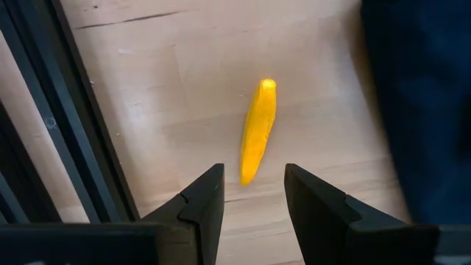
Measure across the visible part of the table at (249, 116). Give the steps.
Physical size ≈ 16.0 cm
Endpoints: (115, 147), (372, 89)
Size in pixels = sqrt((372 - 115)^2 + (147 - 89)^2) = 263 px
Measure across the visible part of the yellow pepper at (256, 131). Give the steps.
Physical size ≈ 1.6 cm
Endpoints: (244, 128), (269, 136)
Size in pixels = sqrt((269 - 244)^2 + (136 - 128)^2) = 26 px
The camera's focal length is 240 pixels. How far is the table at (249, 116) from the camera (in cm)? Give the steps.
Depth = focal length * physical size / size in pixels = 240 * 16.0 / 263 = 14.6 cm
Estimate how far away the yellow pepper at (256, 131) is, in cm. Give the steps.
Depth = focal length * physical size / size in pixels = 240 * 1.6 / 26 = 14.8 cm
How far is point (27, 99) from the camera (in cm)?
13.8
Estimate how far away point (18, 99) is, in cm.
13.8
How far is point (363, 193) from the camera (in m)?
0.164
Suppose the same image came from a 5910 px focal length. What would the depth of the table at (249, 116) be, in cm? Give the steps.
Depth = focal length * physical size / size in pixels = 5910 * 16.0 / 263 = 359.5 cm
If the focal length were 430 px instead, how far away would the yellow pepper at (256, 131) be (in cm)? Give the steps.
Depth = focal length * physical size / size in pixels = 430 * 1.6 / 26 = 26.5 cm
